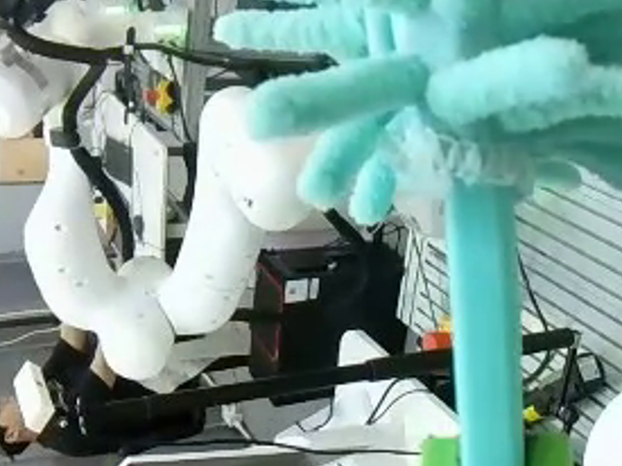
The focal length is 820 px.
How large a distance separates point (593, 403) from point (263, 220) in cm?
49.6

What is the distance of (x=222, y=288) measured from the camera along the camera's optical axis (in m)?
1.153

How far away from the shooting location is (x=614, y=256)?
979mm

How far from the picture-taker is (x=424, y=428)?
1.215 m

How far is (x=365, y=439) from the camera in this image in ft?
4.057

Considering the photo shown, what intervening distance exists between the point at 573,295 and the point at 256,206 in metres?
0.435

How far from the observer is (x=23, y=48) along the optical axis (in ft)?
3.205

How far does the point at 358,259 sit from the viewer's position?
255.0cm

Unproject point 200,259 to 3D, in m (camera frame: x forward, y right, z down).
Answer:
(1.143, -0.157, 0.035)

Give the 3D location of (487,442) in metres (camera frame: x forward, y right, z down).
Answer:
(0.116, 0.026, 0.031)

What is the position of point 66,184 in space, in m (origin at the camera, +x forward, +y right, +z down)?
(1.137, -0.352, -0.072)

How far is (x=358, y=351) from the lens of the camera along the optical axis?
1390 millimetres

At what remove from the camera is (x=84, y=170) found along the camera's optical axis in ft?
3.785

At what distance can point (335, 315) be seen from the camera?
2.538 meters
